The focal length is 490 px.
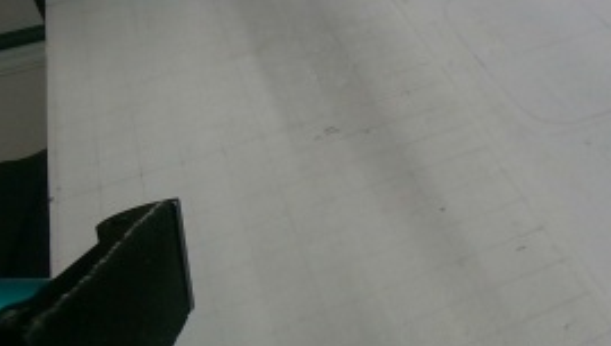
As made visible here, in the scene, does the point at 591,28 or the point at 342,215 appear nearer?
the point at 342,215

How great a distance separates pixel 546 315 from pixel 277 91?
0.206 meters

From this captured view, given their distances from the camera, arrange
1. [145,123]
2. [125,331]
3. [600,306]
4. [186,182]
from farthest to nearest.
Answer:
[145,123], [186,182], [600,306], [125,331]

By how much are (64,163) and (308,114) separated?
146 millimetres

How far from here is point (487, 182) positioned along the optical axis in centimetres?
26.0

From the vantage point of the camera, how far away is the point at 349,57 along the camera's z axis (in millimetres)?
335

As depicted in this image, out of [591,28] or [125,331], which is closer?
[125,331]

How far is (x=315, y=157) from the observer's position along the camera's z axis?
0.286 metres

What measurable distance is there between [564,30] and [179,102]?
0.265 meters

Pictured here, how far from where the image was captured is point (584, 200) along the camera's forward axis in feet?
0.800

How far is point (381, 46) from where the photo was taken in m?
0.338

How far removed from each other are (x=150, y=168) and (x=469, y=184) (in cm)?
18.2

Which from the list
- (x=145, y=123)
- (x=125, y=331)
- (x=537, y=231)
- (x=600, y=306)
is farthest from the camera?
(x=145, y=123)

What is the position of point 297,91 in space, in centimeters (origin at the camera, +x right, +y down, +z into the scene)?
(-0.4, -5.2, 32.1)

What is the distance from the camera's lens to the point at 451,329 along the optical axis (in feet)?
0.702

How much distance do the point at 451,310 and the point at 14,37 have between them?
160.4 centimetres

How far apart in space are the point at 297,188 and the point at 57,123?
164 mm

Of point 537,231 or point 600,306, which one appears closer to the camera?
point 600,306

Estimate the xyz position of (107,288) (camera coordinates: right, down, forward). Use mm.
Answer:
(-27, 16, 71)

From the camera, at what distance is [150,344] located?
0.081 meters

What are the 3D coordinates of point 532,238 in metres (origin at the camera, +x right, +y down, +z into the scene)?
(0.115, 0.033, 0.235)

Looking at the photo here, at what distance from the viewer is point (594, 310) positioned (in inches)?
8.20

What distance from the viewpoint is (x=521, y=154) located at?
0.267m
